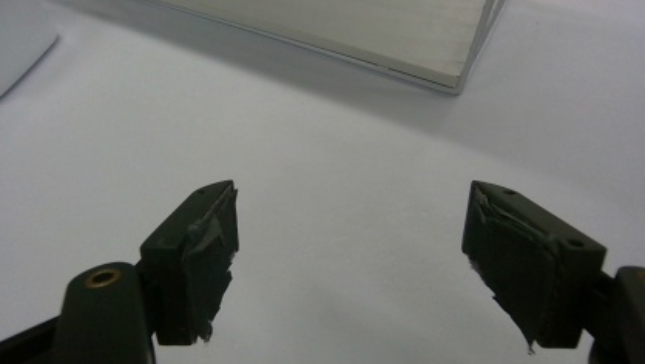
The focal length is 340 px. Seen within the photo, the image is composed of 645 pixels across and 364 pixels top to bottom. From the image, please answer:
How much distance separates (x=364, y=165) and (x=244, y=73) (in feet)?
0.430

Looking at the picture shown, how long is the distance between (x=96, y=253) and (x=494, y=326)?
0.701 ft

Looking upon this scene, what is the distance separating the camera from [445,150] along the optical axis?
0.214 m

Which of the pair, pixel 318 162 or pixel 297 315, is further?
pixel 318 162

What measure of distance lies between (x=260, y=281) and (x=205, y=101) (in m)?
0.149

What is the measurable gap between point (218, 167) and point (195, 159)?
1.9cm

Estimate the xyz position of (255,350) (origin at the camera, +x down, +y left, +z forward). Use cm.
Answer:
(7.9, 3.1, 15.7)

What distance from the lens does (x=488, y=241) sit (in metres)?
0.087

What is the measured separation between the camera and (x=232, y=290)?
17.3cm

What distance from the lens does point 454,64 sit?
9.37 inches

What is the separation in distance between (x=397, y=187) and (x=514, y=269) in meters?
0.125

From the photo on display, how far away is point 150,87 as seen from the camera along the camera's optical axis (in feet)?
0.878

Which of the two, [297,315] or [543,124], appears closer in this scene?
[297,315]

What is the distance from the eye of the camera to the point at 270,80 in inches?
10.32

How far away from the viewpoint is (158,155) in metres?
0.228

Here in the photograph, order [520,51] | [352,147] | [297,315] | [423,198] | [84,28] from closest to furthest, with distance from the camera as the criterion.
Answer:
[297,315] → [423,198] → [352,147] → [520,51] → [84,28]

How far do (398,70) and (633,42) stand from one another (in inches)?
7.32

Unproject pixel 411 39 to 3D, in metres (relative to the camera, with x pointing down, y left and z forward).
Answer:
(-0.110, -0.068, 0.257)

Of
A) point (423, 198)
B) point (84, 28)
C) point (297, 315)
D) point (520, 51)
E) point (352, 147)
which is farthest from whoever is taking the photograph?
point (84, 28)

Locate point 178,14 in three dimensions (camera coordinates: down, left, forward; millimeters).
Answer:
(-163, 140, 325)

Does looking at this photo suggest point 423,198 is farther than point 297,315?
Yes

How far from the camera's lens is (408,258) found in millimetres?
177

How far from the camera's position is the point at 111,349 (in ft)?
0.159
